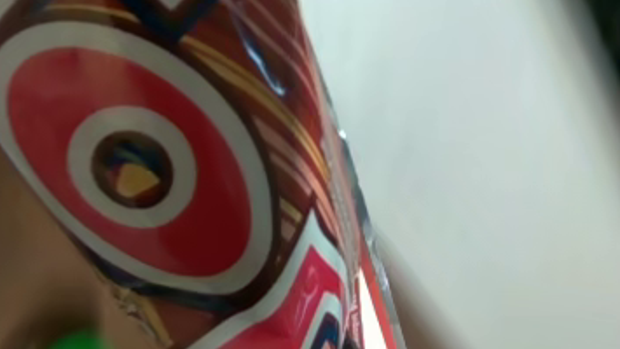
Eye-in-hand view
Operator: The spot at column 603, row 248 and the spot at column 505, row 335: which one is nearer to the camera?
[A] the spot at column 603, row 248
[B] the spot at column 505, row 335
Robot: A
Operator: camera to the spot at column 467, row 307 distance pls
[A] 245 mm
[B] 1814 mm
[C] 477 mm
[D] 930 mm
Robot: D
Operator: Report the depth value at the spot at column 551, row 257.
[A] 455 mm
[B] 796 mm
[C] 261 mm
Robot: B
